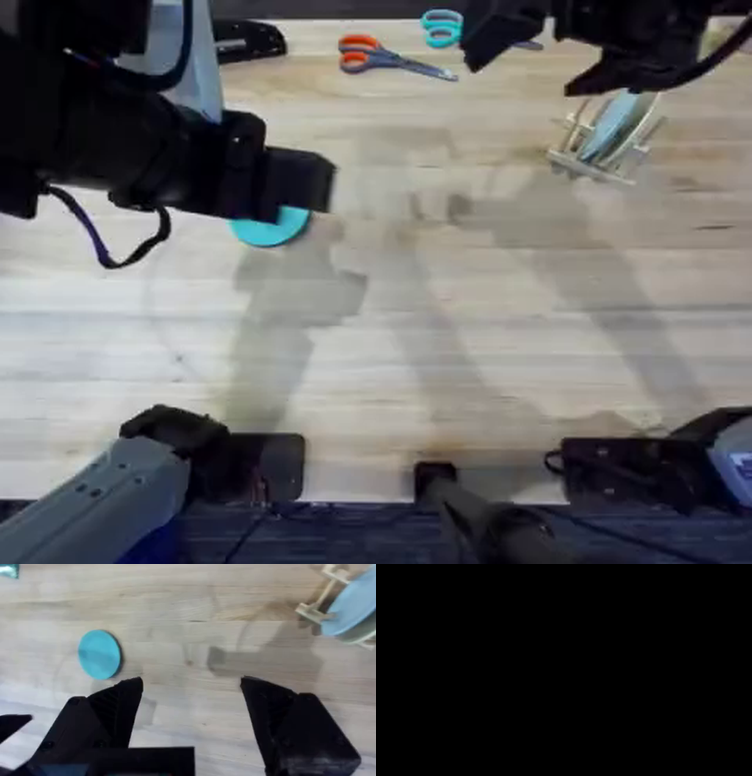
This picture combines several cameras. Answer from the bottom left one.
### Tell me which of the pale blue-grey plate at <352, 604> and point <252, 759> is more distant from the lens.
point <252, 759>

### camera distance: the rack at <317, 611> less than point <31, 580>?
yes

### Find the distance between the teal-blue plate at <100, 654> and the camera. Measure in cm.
about 49.5 cm

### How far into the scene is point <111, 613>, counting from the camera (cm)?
about 47.6 cm

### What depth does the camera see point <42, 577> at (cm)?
about 51.9 cm

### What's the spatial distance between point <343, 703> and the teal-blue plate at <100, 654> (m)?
about 0.492 m

